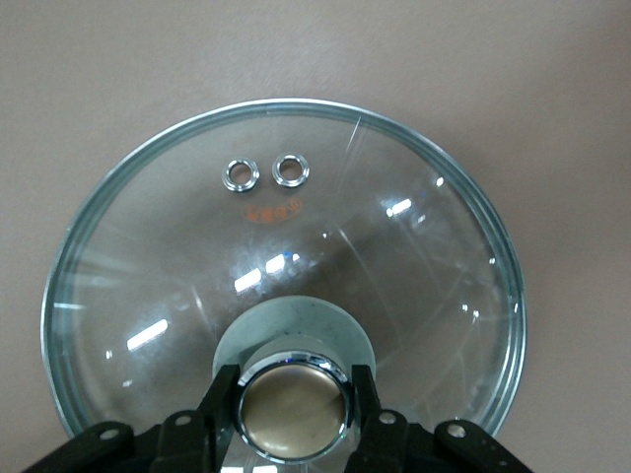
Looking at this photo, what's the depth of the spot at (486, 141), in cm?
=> 18.7 centimetres from the camera.
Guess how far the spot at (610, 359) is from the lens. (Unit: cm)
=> The depth is 22.2 centimetres.
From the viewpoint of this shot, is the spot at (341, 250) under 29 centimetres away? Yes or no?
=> Yes.
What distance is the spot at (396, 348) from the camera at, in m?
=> The depth is 0.193 metres.
